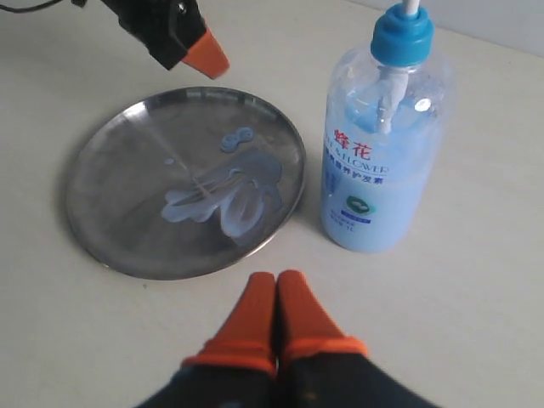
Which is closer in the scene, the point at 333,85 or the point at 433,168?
the point at 333,85

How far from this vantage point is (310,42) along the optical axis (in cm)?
60.6

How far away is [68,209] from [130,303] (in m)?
0.131

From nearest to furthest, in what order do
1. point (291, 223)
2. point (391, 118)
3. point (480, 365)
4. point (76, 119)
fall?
point (391, 118) → point (480, 365) → point (291, 223) → point (76, 119)

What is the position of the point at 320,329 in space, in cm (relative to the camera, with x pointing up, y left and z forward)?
(-2.9, -1.0, 8.5)

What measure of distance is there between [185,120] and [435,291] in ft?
1.116

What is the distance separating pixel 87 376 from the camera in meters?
0.356

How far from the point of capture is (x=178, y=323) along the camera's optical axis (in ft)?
1.238

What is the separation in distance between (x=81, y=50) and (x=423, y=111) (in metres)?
0.537

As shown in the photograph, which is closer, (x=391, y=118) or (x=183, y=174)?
(x=391, y=118)

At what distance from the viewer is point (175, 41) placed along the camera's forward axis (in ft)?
1.148

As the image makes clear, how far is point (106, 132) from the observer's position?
0.508 metres

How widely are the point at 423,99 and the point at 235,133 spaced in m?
0.270

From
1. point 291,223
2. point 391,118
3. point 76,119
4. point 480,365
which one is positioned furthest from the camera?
point 76,119

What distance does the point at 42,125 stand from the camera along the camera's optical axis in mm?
536

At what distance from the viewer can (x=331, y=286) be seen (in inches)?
15.40

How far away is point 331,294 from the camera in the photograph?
38.6cm

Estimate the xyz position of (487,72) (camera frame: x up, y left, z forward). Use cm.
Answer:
(15.0, -28.1, 54.7)

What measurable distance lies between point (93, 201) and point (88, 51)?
282mm

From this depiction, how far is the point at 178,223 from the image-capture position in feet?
1.427

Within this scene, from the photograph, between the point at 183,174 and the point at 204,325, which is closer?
the point at 204,325

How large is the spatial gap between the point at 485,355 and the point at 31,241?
44.0 cm

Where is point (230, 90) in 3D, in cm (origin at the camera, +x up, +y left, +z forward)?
(12.5, 5.0, 53.2)
